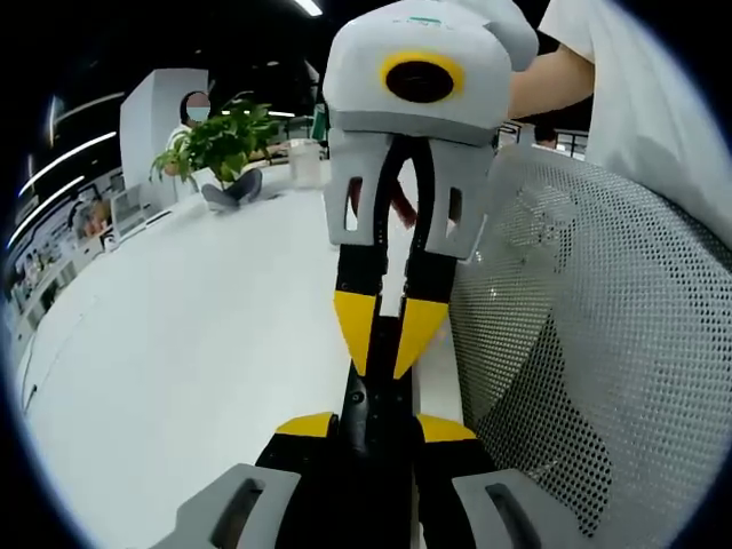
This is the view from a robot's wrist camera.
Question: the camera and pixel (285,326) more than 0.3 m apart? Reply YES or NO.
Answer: NO

